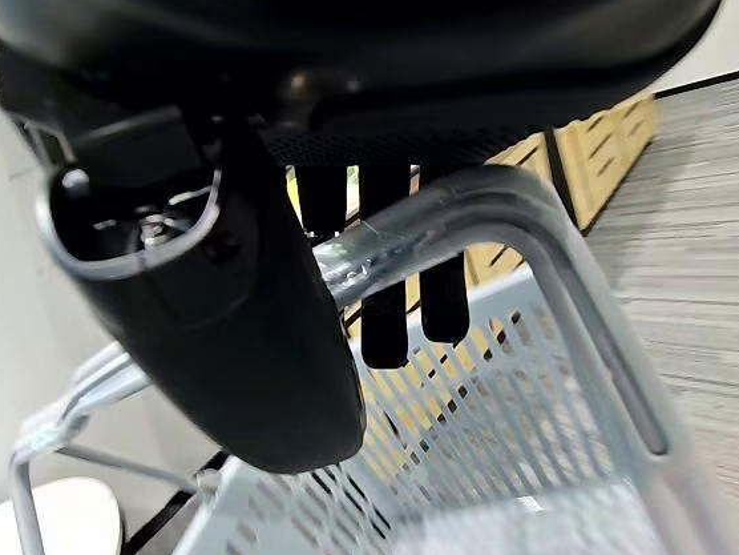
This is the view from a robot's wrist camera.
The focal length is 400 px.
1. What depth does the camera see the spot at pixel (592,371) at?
118 millimeters
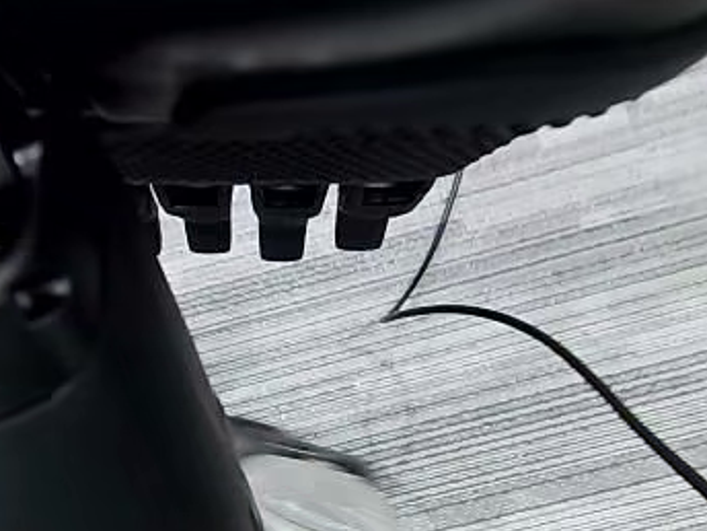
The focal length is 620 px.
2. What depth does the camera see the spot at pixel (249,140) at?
70 millimeters
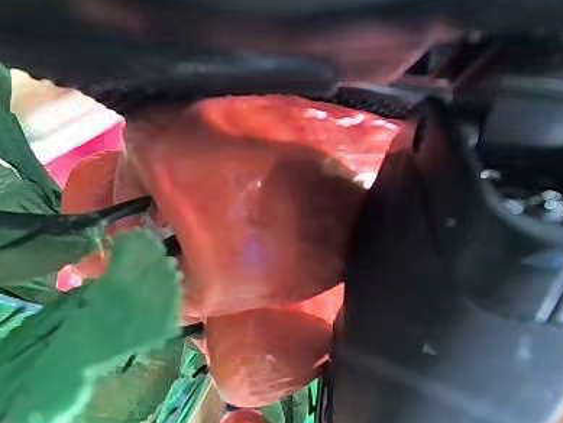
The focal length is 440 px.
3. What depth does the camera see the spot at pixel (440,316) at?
55 millimeters
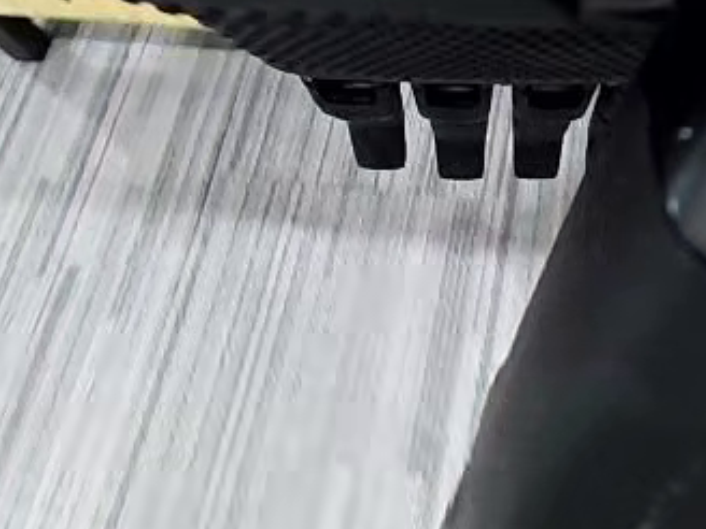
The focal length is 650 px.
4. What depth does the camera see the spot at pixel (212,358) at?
705 millimeters
